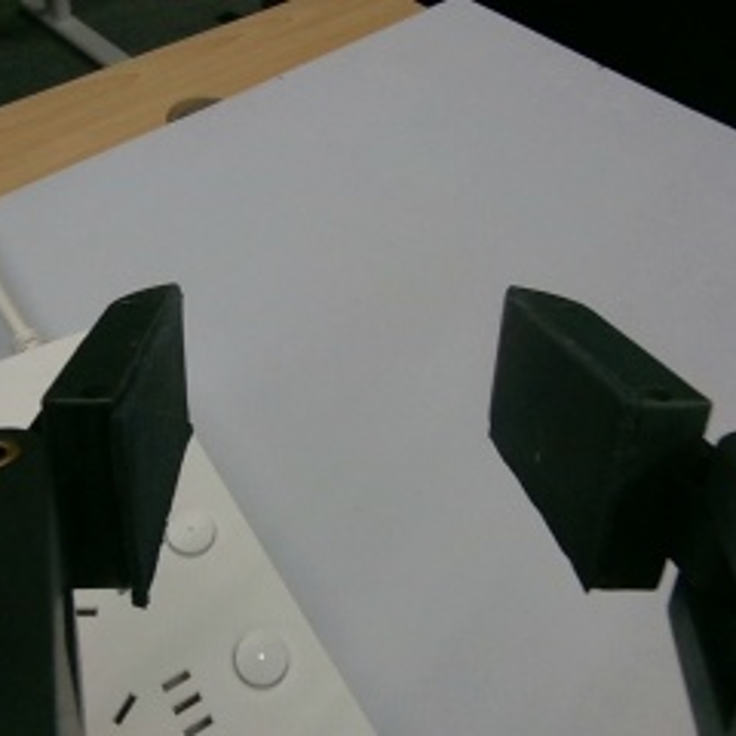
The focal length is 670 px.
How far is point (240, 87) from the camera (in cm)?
43.1
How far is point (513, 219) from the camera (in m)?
0.36
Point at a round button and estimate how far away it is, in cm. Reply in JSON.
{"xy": [259, 651], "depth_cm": 17.7}
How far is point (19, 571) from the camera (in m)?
0.06
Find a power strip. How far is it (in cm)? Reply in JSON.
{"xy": [207, 667], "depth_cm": 17.5}
